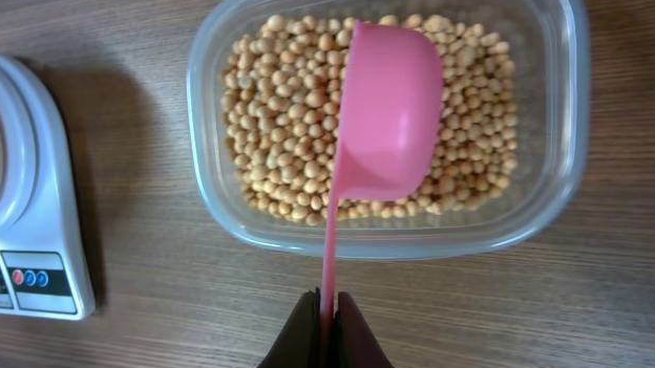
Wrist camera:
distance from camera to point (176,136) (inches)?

The range from the camera to point (176,136) is 9.7in.

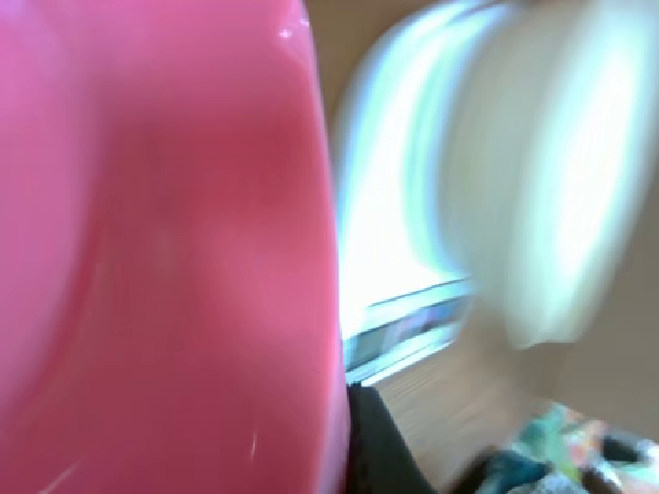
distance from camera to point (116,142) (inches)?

The range from the camera to point (116,142) is 5.2in.

